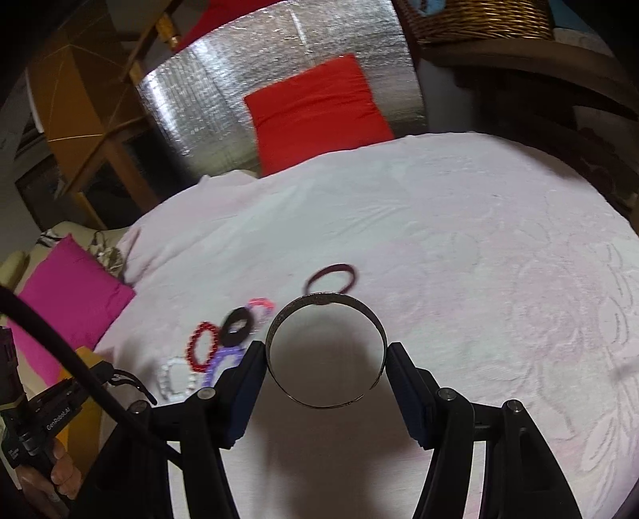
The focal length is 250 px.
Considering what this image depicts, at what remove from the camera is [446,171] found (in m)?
0.342

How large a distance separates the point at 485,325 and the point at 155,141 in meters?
1.214

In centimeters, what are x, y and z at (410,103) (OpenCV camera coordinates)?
(32.2, -66.1, 69.4)

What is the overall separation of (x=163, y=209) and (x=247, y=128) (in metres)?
0.464

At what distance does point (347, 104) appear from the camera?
23.47 inches

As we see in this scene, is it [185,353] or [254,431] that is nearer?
[254,431]

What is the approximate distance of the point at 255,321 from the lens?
0.256m

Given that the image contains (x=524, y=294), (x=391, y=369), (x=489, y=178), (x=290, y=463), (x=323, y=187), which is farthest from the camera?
(x=323, y=187)

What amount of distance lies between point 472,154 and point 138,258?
830 mm

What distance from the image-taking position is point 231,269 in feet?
1.132

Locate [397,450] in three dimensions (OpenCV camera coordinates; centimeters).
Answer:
(5.0, 11.4, 13.2)

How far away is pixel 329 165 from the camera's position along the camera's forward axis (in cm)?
49.4

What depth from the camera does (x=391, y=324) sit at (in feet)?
0.656

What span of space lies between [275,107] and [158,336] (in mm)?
742

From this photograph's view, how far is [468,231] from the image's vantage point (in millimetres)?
239

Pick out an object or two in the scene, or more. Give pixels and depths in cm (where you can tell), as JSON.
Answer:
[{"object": "white bedspread", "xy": [479, 240], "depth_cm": 22.6}, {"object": "thin black strap", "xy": [133, 381], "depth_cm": 25.9}, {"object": "silver bangle", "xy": [325, 300]}]

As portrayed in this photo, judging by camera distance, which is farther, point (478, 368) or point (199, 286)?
point (199, 286)

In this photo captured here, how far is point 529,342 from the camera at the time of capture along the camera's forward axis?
142mm
